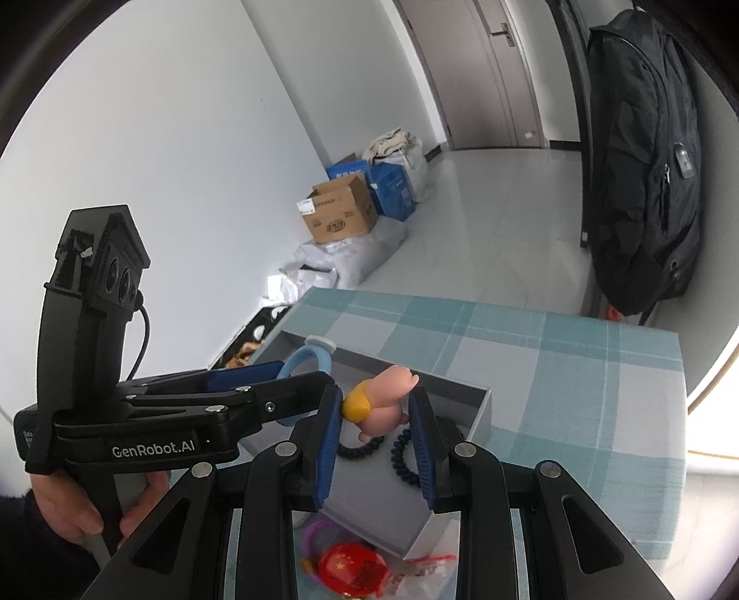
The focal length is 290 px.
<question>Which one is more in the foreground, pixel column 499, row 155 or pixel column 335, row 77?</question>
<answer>Pixel column 335, row 77</answer>
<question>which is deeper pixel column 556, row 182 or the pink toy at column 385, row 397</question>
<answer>Pixel column 556, row 182</answer>
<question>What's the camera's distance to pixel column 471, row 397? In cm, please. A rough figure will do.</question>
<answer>Around 15 cm</answer>
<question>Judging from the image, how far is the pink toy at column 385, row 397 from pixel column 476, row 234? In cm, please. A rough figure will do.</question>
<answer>Around 114 cm</answer>
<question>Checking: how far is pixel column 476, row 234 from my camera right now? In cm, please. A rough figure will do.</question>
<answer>Around 109 cm</answer>
